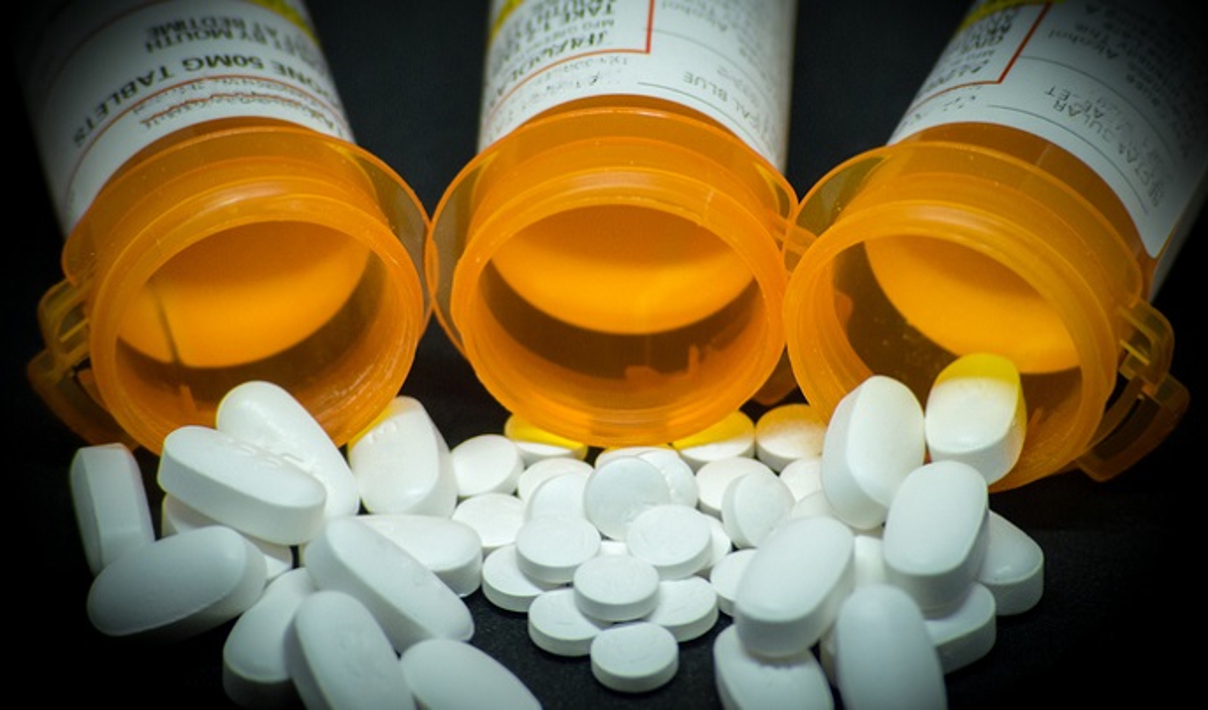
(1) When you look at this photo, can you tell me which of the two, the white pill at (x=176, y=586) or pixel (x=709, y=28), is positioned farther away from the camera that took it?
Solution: pixel (x=709, y=28)
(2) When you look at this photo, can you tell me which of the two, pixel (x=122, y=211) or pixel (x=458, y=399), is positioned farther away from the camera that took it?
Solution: pixel (x=458, y=399)
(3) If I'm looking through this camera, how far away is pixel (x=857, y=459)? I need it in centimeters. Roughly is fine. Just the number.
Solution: 17
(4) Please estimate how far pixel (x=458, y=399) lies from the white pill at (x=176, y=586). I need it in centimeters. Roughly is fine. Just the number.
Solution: 5
